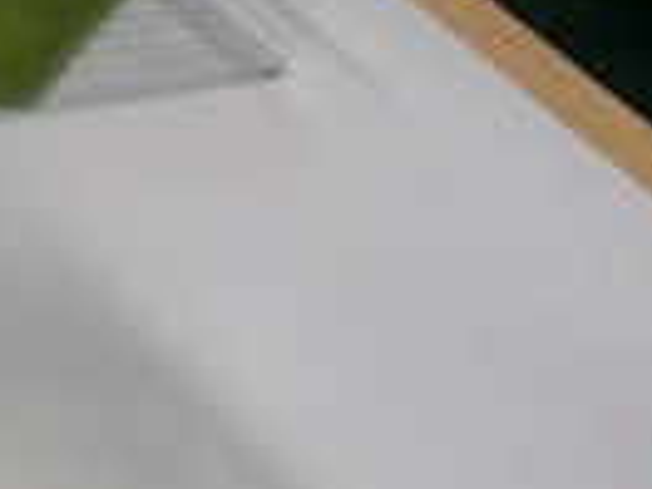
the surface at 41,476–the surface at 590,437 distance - 17.5 centimetres
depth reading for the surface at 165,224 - 33.9 centimetres
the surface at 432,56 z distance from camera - 49.9 centimetres
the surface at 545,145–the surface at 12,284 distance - 25.7 centimetres
